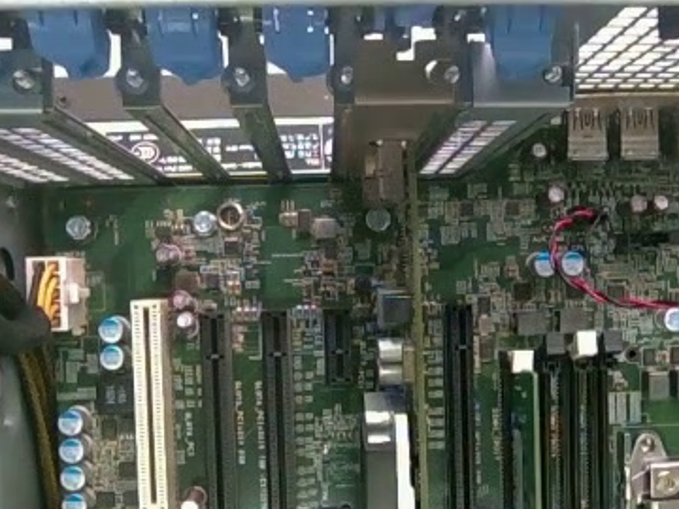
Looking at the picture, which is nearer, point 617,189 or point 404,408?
point 404,408

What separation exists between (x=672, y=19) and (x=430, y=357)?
149mm

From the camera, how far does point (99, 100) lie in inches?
6.00

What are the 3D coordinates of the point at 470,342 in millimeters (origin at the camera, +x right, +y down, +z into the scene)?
(44, 30, 246)

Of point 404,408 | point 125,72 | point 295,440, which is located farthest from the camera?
point 295,440

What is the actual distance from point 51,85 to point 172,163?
69 mm

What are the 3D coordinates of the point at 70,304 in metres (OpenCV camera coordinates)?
(-0.083, 0.016, 0.235)

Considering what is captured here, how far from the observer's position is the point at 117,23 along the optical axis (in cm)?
14.3

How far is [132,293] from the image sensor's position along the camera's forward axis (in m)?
0.253

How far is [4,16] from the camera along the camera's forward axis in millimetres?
142

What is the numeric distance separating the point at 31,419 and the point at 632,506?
207mm

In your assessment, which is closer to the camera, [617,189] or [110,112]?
[110,112]

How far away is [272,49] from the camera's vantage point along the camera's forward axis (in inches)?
5.38

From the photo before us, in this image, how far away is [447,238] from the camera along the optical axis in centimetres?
25.6

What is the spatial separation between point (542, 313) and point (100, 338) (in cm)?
15.0

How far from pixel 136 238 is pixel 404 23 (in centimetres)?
14.5

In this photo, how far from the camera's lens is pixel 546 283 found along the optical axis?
255 mm

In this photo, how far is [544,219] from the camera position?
0.839 feet

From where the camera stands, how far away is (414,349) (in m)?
0.194

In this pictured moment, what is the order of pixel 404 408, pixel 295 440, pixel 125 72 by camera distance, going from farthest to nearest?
pixel 295 440, pixel 404 408, pixel 125 72

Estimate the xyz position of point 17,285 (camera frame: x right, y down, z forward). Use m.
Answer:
(-0.103, 0.010, 0.243)

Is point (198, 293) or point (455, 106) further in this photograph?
point (198, 293)

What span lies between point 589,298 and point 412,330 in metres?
0.095
